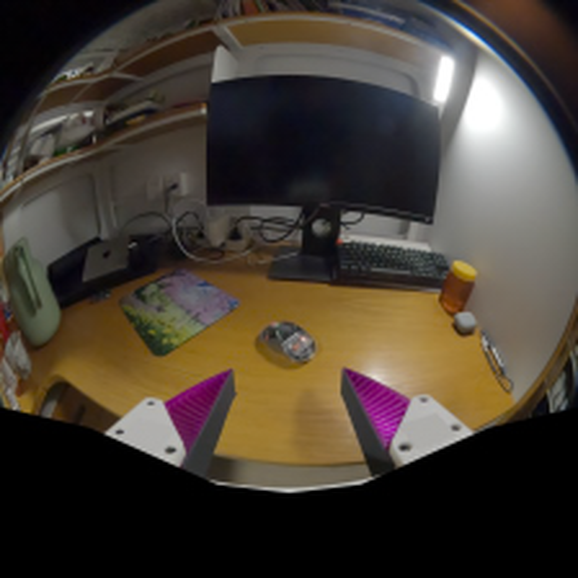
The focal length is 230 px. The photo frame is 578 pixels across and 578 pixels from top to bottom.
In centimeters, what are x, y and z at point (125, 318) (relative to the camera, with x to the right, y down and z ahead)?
(-36.8, 6.8, 40.3)

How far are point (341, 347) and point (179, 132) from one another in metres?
0.852

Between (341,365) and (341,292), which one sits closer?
(341,365)

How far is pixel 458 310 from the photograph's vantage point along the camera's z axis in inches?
17.55

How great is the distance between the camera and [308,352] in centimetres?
34.9

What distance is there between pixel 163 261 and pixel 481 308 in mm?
913

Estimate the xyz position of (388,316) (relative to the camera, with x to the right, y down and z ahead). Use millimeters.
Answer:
(213, 60, 453)

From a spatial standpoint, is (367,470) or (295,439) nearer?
(295,439)

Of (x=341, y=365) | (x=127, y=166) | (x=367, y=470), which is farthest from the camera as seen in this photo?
(x=367, y=470)

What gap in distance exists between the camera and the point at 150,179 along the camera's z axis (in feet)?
2.160

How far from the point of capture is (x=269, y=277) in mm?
557

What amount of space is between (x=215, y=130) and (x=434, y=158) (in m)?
0.518

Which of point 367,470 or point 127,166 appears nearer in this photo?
point 127,166

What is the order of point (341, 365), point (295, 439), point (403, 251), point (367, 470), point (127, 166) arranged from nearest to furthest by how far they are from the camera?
1. point (295, 439)
2. point (341, 365)
3. point (403, 251)
4. point (127, 166)
5. point (367, 470)

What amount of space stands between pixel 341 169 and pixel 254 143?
20.0 cm

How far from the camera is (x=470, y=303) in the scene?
0.449m

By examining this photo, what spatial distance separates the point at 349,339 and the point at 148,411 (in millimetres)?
363

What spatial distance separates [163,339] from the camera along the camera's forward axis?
366 mm

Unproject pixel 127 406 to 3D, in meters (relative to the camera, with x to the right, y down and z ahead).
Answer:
(-0.248, 0.181, 0.238)

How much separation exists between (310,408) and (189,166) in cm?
81.7

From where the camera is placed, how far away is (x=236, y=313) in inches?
17.64

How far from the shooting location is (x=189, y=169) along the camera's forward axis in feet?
2.209

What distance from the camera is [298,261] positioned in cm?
62.1
